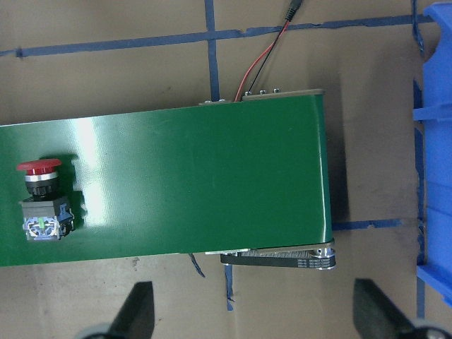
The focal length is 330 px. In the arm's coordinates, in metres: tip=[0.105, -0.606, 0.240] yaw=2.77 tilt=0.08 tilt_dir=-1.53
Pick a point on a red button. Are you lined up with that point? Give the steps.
Red button: pixel (43, 166)
Going straight down, the gripper lands at: (245, 218)
Offset right in the image ≈ -0.201 m
Offset up in the image ≈ 0.058 m
Image right, in the arm's axes = (cos(yaw), sin(yaw)) = (cos(2.77), sin(2.77)) = (-0.932, 0.363)
Image up, in the arm's axes = (-sin(yaw), cos(yaw)) = (-0.363, -0.932)
Move = offset right · image right + offset up · image up = -0.201 · (-0.932, 0.363) + 0.058 · (-0.363, -0.932) = (0.166, -0.127) m
Target = tip + move = (0.105, -0.606) + (0.166, -0.127) = (0.271, -0.733) m
Distance to move = √(0.166² + (-0.127)²) = 0.209 m
Lined up (within 0.02 m)? 0.209 ≥ 0.02, so no
